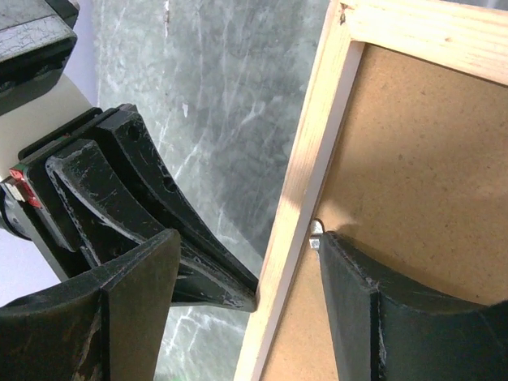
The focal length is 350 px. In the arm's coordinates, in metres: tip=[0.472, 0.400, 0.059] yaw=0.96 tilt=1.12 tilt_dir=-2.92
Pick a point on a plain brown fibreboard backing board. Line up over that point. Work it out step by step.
Plain brown fibreboard backing board: at (461, 192)
Going straight down, the gripper lands at: (290, 228)
Offset right in the image: about 0.068 m
Offset up in the image: about 0.028 m
Image right, in the arm's axes = (cos(yaw), sin(yaw)) = (cos(0.96), sin(0.96)) = (0.574, 0.819)
Image up, in the arm's axes = (-sin(yaw), cos(yaw)) = (-0.819, 0.574)
Move = offset right * image right + offset up * image up = 0.068 * (0.574, 0.819) + 0.028 * (-0.819, 0.574) = (0.016, 0.072) m
Target = tip + move = (0.472, 0.400) + (0.016, 0.072) = (0.488, 0.472) m
Length of the move = sqrt(0.016^2 + 0.072^2) = 0.074 m
Lined up before moving (within 0.02 m)? 0.074 >= 0.02, so no
